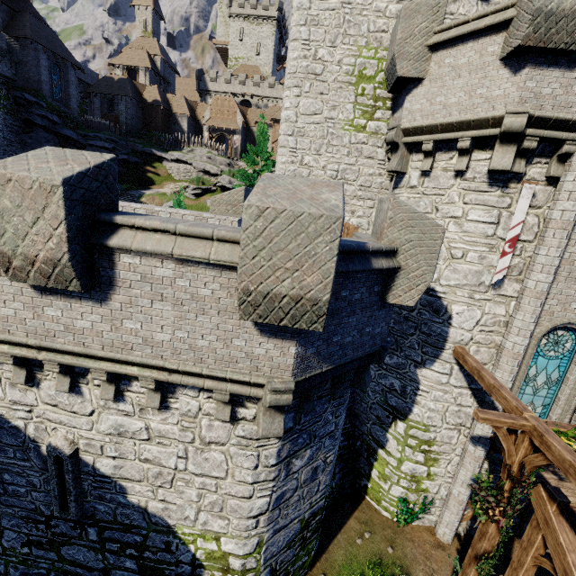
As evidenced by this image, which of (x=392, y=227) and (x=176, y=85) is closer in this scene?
(x=392, y=227)

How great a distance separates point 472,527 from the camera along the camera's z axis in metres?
11.0

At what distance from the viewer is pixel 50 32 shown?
33375mm

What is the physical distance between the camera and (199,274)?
4852mm

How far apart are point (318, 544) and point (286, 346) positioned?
988 centimetres

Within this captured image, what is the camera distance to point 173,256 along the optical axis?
185 inches

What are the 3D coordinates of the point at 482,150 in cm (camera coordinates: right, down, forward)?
(553, -390, 818)

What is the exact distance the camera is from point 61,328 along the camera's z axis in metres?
5.37

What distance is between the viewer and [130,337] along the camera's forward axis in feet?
17.3

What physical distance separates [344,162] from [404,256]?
6.79 metres

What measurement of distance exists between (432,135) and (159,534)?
43.9ft

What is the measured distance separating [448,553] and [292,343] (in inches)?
465

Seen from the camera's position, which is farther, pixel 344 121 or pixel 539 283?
pixel 344 121

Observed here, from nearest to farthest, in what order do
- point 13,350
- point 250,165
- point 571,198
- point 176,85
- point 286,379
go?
point 286,379, point 13,350, point 571,198, point 250,165, point 176,85

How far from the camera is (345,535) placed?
1085 cm

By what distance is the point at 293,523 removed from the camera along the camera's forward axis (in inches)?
313

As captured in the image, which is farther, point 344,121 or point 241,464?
point 344,121

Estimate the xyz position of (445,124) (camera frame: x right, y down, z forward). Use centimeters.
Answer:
(462, -478, 843)

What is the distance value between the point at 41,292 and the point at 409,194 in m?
10.4

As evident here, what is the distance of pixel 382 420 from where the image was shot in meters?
11.4

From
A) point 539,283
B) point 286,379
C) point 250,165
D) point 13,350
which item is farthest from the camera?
point 250,165

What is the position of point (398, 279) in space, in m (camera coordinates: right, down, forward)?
(2.42, -0.19, 6.33)

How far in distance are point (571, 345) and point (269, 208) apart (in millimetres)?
11147
